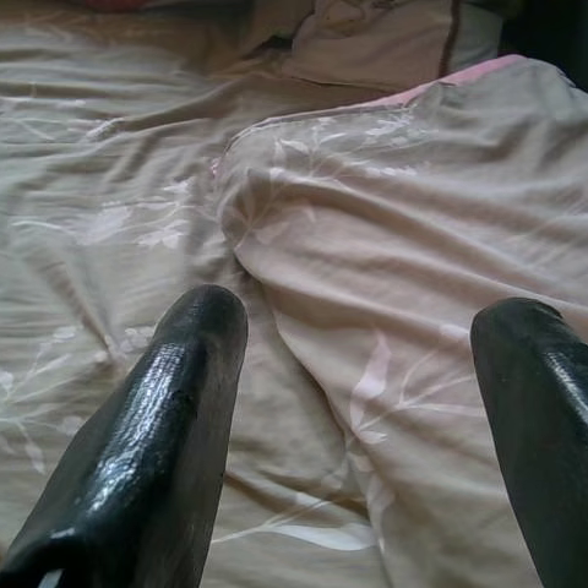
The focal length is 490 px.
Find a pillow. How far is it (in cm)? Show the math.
Pixel: (385, 45)
Edges: (294, 45), (497, 45)
Size in pixels = 497 − 294 = 203 px
Real size ≈ 29.5 cm
Distance from the camera = focal length × real size / size in pixels = 490 × 29.5 / 203 = 71.2 cm
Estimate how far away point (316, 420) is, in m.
0.373
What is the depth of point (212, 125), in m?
0.604
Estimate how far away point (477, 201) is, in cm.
39.2
